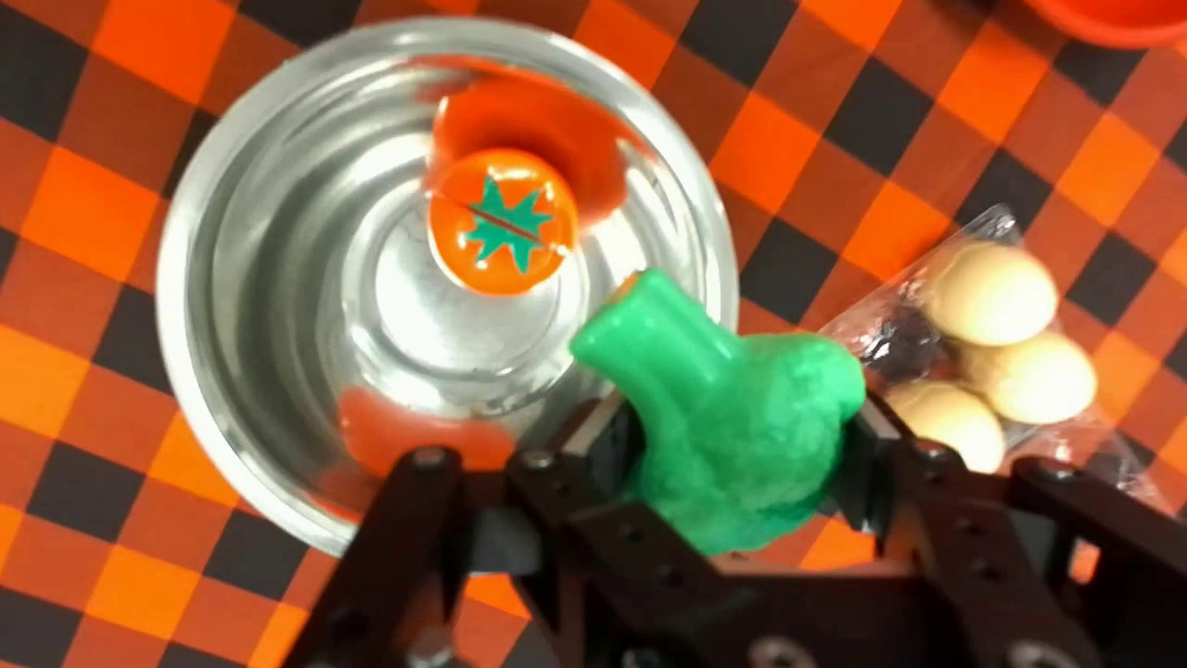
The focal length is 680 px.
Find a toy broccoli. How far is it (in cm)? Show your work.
Pixel: (751, 422)
Edges: (612, 383), (831, 473)
Size in the image = √((831 − 612)² + (473 − 383)²) = 237 px
Physical size ≈ 4.9 cm
Depth = focal length × physical size / size in the image = 680 × 4.9 / 237 = 14.1 cm
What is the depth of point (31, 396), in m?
0.30
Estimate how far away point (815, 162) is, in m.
0.32
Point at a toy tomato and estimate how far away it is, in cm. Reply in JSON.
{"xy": [501, 227], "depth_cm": 24.3}
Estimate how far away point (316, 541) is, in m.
0.23
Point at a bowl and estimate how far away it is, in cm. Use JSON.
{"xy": [270, 306], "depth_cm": 25.2}
